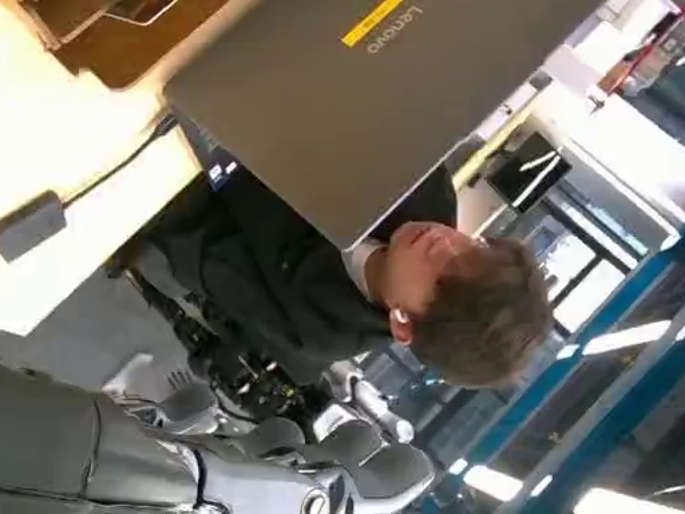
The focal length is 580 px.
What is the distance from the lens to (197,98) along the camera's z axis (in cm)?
51.5

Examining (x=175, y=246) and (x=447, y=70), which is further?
(x=175, y=246)

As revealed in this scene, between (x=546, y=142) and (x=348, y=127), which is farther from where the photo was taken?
(x=546, y=142)

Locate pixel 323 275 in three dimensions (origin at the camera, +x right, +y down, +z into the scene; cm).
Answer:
(-3.1, 2.7, 85.2)

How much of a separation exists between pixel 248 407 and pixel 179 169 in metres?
1.590

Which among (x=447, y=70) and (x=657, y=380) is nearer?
(x=447, y=70)

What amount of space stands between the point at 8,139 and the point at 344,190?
10.48 inches

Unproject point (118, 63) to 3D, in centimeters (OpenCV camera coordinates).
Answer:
(-11.3, -9.7, 28.4)

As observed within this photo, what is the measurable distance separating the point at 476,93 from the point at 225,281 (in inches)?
21.42

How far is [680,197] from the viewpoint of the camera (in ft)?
19.271

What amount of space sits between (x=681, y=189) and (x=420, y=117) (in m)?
6.283

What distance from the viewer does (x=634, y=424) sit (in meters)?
4.047

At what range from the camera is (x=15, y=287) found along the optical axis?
573mm

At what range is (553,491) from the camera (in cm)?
393.6

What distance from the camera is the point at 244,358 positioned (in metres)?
2.135

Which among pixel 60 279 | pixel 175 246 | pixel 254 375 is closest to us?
pixel 60 279

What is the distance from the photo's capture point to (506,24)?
0.496 meters

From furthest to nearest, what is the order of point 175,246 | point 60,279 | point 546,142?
point 546,142 → point 175,246 → point 60,279

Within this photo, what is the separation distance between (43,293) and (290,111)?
364mm

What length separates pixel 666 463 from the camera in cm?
353.5

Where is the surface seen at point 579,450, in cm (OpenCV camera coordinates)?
(158.2, 130.2, 399.1)

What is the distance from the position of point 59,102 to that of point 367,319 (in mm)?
525

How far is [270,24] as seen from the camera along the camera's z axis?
0.535 meters
